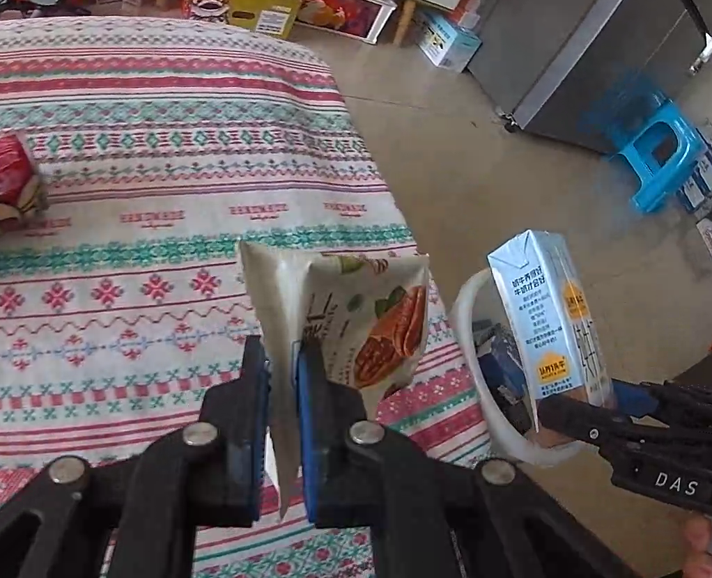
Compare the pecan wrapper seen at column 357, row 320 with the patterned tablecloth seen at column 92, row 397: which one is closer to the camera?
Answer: The pecan wrapper
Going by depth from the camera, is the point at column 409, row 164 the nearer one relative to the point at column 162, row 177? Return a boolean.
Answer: False
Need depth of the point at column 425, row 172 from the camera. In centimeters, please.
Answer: 94.9 centimetres
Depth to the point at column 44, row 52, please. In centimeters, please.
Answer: 24.5 centimetres
